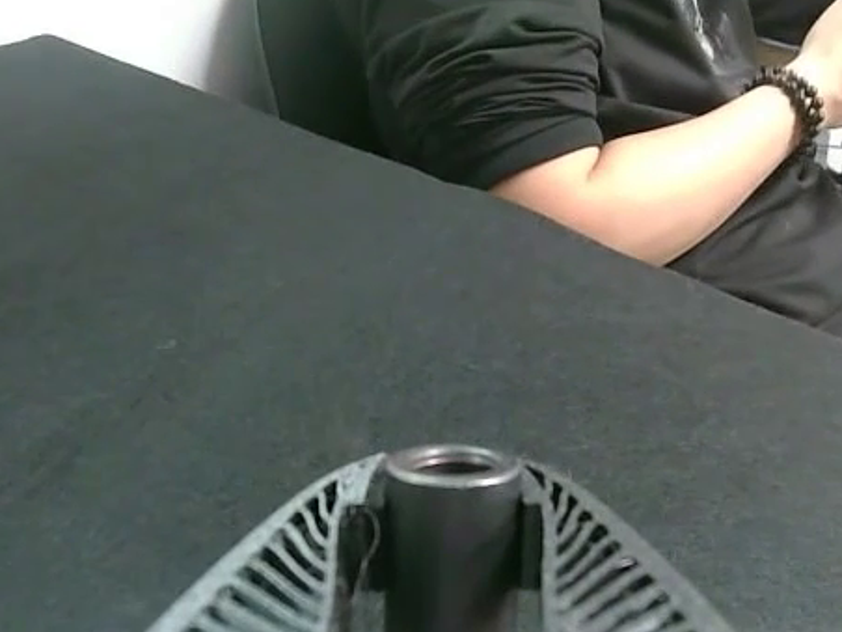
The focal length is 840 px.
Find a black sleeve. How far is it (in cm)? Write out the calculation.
Location: (448, 571)
Edge pixels: (379, 585), (517, 589)
Size in the image = sqrt((517 - 379)^2 + (589 - 585)^2) = 138 px
Physical size: about 2.0 cm
Depth = focal length * physical size / size in the image = 840 * 2.0 / 138 = 12.2 cm
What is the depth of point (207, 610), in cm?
9.4
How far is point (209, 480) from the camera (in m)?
0.274
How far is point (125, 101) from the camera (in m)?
0.495
